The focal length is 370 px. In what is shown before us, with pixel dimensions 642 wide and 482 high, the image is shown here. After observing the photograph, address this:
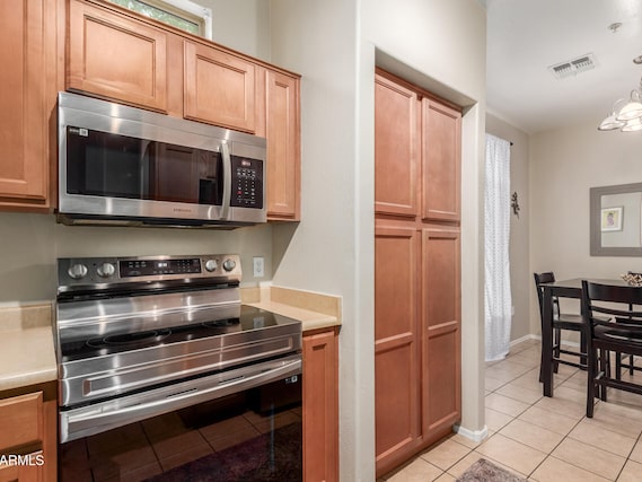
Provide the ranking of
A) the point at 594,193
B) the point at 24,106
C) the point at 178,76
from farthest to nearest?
the point at 594,193, the point at 178,76, the point at 24,106

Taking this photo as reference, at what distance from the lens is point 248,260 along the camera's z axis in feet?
7.03

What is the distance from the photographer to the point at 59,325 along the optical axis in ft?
4.55

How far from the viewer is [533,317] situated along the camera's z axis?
4.77 m

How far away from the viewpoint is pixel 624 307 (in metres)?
4.11

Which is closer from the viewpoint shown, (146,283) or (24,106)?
(24,106)

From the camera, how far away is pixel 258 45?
218 cm

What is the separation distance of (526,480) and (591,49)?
3072 millimetres

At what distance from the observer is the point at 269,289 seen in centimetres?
220

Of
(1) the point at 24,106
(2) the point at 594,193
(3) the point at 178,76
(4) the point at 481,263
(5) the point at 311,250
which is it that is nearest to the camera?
(1) the point at 24,106

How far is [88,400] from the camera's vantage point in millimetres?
1102

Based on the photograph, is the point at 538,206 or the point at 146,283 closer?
the point at 146,283

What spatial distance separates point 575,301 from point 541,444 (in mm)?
2749

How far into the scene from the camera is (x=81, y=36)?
139cm

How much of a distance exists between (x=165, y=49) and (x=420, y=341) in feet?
6.36

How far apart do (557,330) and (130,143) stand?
372 centimetres

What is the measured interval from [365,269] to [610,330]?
2.22m

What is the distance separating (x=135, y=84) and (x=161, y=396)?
4.00ft

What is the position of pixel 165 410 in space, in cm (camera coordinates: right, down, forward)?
(-52, 56, 122)

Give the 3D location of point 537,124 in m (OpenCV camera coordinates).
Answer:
(2.71, -1.45, 4.53)

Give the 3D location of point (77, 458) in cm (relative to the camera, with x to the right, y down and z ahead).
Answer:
(-71, 63, 107)

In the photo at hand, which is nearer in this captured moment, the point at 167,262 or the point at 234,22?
the point at 167,262

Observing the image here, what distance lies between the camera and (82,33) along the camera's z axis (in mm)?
1395
